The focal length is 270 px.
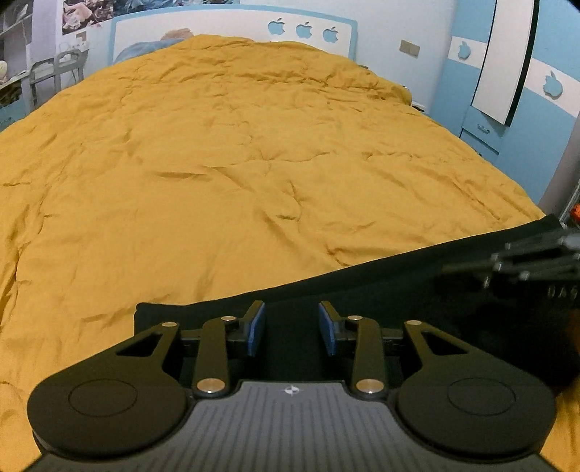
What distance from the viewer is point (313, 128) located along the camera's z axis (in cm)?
53.9

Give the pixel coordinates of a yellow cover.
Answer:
(236, 163)

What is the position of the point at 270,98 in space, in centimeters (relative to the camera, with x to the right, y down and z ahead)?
(-5.9, -42.4, 71.6)

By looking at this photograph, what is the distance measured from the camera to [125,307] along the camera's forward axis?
185mm

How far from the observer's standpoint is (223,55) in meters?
0.965

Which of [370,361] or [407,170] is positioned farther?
[407,170]

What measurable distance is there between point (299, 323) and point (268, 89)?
2.793 ft

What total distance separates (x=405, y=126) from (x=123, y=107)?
82.6 cm

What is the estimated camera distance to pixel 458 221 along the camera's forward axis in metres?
0.338

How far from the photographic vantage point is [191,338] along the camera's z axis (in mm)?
91

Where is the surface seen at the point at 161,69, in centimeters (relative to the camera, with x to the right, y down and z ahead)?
(-50.4, -67.2, 80.6)

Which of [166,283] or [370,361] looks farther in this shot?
[166,283]

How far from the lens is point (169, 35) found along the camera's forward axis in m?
1.123

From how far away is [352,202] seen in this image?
337 mm

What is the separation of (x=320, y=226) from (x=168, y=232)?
163mm

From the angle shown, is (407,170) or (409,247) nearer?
(409,247)

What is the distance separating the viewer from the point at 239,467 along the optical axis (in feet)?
0.121

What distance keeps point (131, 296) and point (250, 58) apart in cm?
115.9

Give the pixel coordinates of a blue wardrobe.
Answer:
(508,90)
